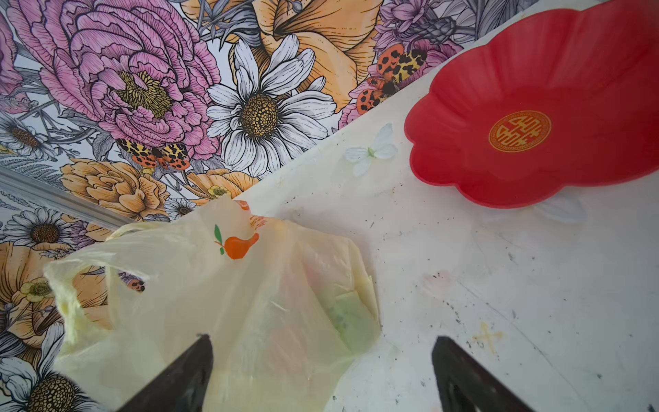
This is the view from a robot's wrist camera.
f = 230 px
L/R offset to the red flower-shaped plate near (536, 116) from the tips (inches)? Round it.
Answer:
right by 11 inches
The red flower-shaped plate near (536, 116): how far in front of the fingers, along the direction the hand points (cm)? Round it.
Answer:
about 24 centimeters
